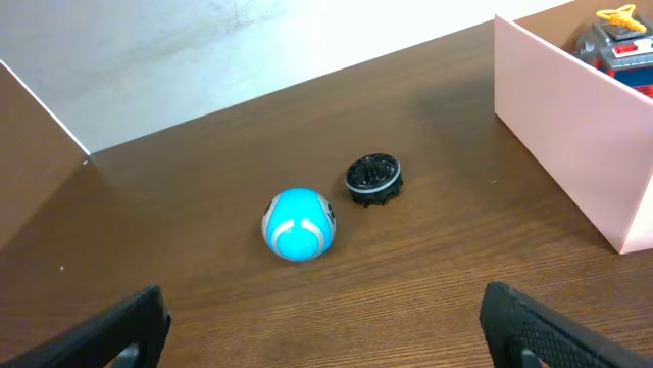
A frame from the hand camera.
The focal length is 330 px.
In this picture, the ball at (297, 224) is left of the gripper or right?
Answer:
left
